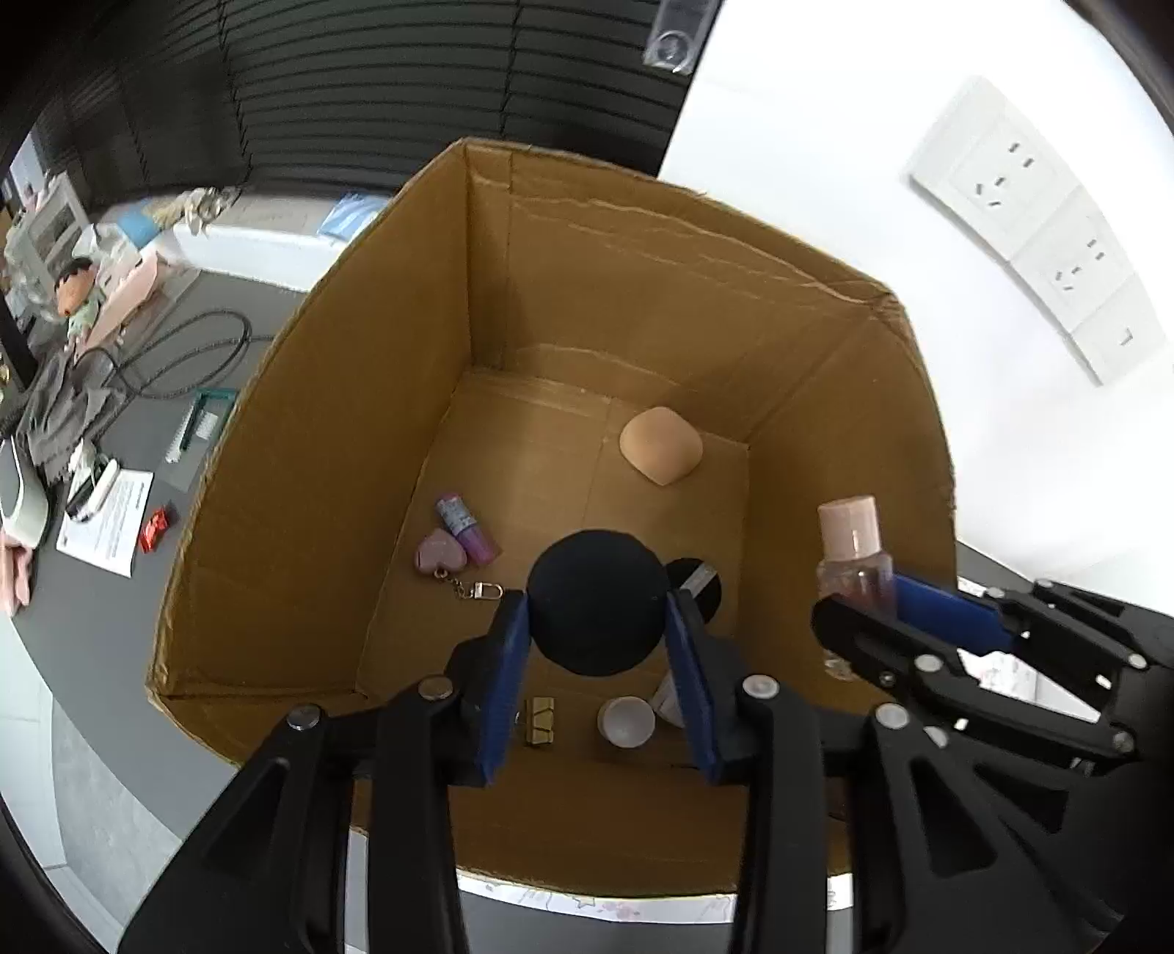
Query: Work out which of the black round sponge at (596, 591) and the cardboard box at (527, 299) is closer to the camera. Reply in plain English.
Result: The black round sponge, I think.
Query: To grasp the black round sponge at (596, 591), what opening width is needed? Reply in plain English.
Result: Just about 0.039 meters.
